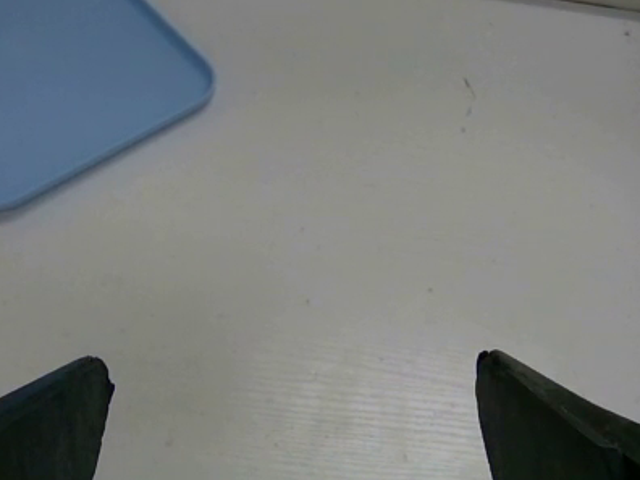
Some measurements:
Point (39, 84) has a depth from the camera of 51.7cm.
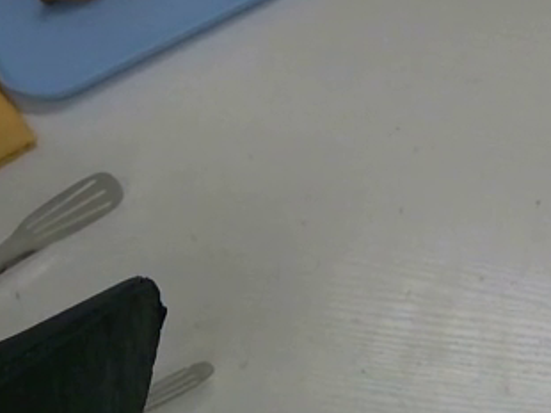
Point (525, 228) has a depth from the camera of 41.2cm.
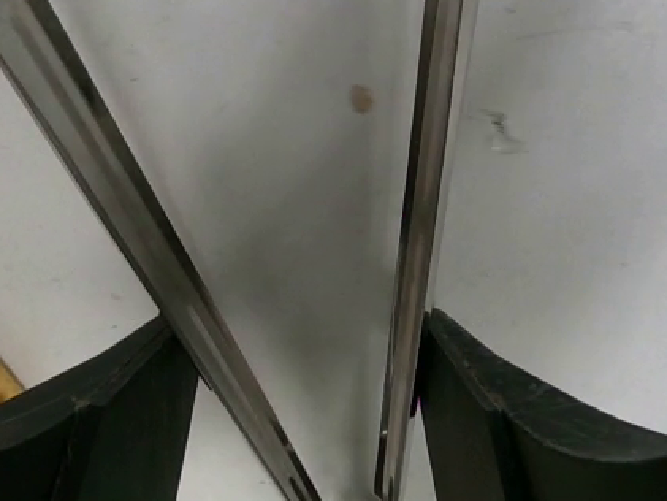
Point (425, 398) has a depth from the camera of 13.3cm.
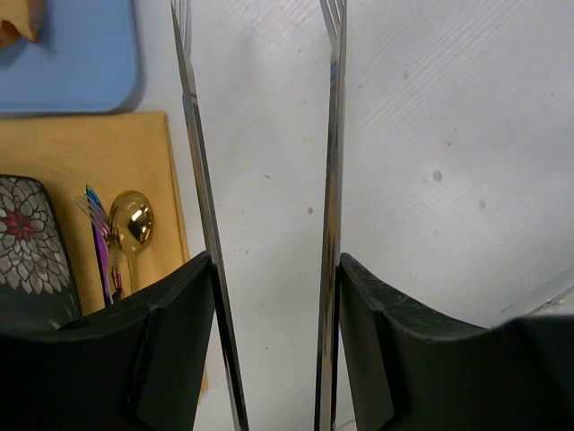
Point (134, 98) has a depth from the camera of 28.4cm.
